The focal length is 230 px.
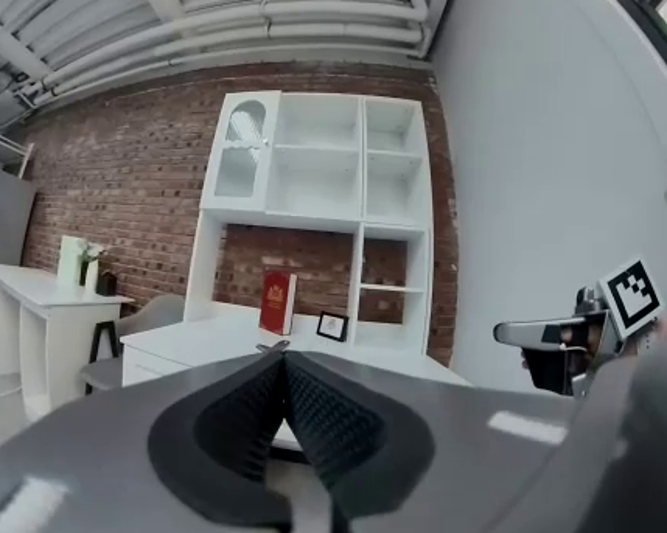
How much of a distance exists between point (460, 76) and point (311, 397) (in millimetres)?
1788

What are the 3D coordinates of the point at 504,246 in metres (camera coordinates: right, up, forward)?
(0.762, 0.072, 0.962)

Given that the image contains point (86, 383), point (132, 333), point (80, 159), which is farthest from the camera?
point (80, 159)

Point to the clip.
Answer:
(274, 345)

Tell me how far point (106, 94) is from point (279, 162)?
2.123 m

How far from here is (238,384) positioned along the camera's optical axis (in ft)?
0.248

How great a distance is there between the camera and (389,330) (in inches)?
45.51

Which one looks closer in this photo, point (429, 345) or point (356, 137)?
point (356, 137)

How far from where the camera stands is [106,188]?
1157 millimetres

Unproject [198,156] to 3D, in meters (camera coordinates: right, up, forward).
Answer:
(-0.855, 0.710, 1.237)

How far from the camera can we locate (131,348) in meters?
0.510

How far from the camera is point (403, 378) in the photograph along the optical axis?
0.089m

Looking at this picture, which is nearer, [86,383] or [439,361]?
[86,383]

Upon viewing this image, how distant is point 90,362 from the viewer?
0.765 meters

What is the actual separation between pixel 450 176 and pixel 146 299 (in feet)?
6.623

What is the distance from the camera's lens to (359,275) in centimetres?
93.9

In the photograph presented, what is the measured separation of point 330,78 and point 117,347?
2.199m

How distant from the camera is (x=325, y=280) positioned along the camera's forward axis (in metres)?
1.244
